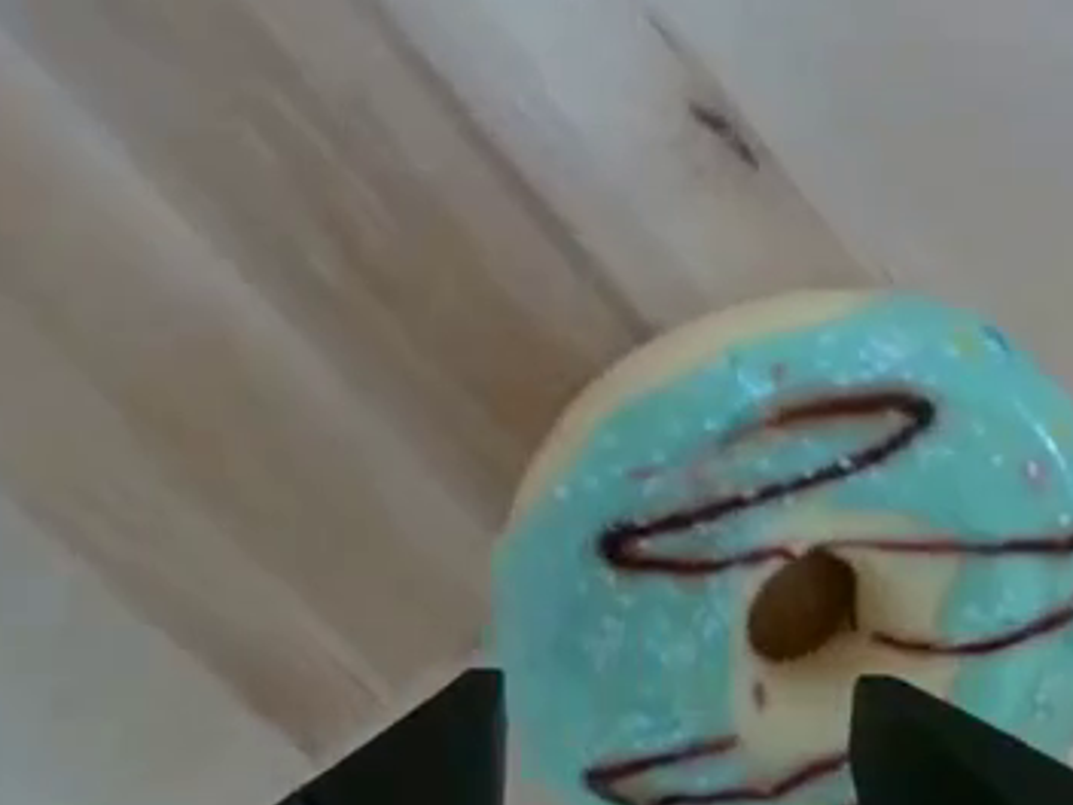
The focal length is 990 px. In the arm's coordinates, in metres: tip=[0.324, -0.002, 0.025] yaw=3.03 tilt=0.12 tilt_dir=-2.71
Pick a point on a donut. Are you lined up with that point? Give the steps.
Donut: at (815, 513)
Spot straight below the gripper: (670, 671)
Offset right in the picture ≈ 0.017 m
Offset up in the picture ≈ 0.019 m
Picture right, in the arm's axes = (cos(yaw), sin(yaw)) = (cos(3.03), sin(3.03)) = (-0.994, 0.111)
Picture up, in the arm's axes = (-sin(yaw), cos(yaw)) = (-0.111, -0.994)
Move = offset right · picture right + offset up · picture up = 0.017 · (-0.994, 0.111) + 0.019 · (-0.111, -0.994) = (-0.019, -0.017) m
Target = tip + move = (0.324, -0.002) + (-0.019, -0.017) = (0.305, -0.019) m
Distance to move = √((-0.019)² + (-0.017)²) = 0.025 m
Lined up (within 0.02 m)? 0.025 ≥ 0.02, so no
